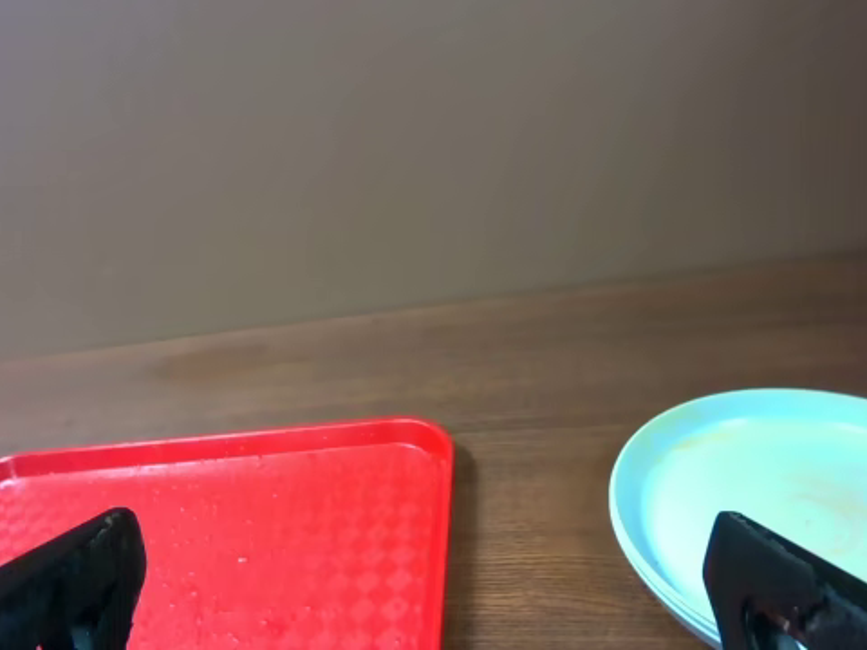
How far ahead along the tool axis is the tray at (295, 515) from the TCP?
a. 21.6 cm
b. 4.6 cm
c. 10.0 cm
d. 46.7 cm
a
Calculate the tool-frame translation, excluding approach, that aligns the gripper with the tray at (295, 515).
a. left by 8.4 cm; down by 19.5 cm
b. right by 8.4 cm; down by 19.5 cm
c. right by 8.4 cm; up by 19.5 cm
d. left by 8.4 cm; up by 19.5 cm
a
